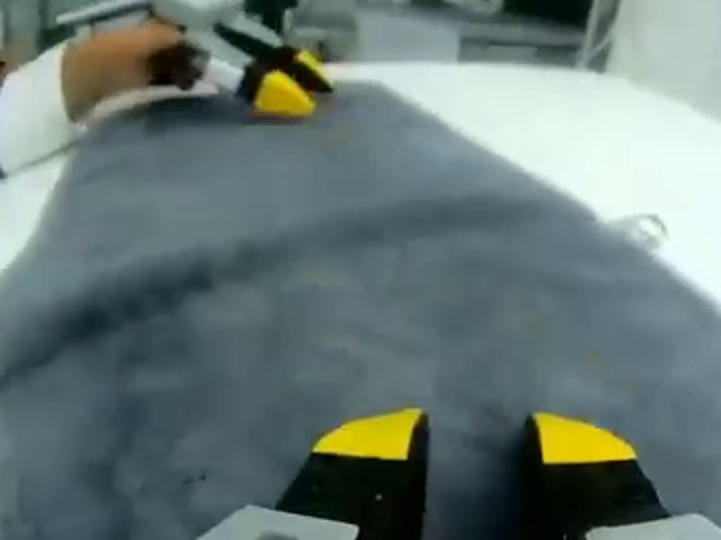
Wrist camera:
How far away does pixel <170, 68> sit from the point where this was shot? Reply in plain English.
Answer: 310 millimetres.
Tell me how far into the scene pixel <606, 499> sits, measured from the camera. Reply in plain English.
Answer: 64 millimetres, roughly.
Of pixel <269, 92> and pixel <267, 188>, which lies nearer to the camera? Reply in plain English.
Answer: Going with pixel <267, 188>.
